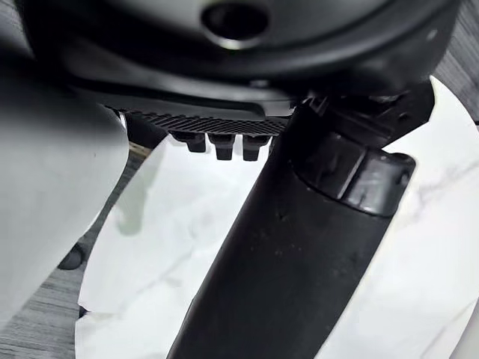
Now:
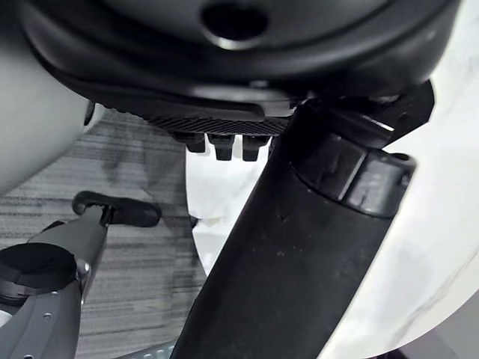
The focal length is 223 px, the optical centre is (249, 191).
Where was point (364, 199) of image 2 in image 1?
moved
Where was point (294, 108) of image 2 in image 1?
on the gripper
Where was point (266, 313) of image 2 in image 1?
moved
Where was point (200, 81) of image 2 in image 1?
on the gripper
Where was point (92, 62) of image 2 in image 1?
on the gripper
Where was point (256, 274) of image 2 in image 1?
moved
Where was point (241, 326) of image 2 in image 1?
moved
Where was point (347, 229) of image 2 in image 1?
on the gripper
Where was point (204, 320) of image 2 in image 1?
on the gripper
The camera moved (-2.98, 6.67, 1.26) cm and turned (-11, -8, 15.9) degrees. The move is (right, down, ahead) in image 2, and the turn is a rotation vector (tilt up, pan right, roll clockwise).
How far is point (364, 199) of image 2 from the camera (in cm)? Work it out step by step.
Same point in image 1: it moved, so can't triangulate
Depth by eye ≈ 6.1 cm
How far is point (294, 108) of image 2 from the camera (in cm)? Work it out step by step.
Same point in image 1: it moves with the camera, so can't triangulate
Depth by eye ≈ 6.3 cm
